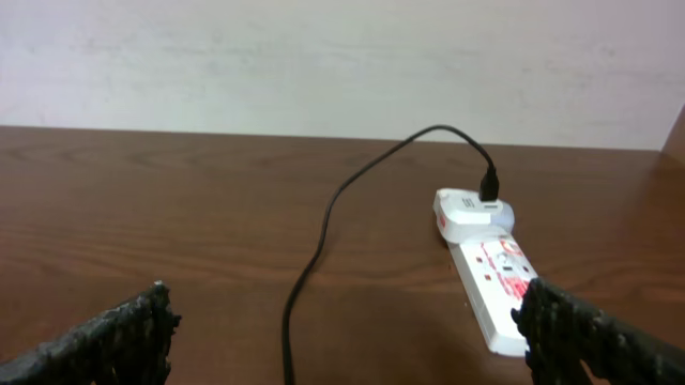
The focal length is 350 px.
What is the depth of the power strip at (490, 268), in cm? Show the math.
Physical span: about 6.2 cm
Opposite edges: (462, 280), (524, 255)
Span in the image = sqrt((524 - 462)^2 + (280 - 255)^2) = 67 px
Depth = focal length * physical span / span in the image = 350 * 6.2 / 67 = 32.4 cm
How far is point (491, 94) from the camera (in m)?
0.57
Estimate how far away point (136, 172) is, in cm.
49.1
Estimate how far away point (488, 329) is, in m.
0.27
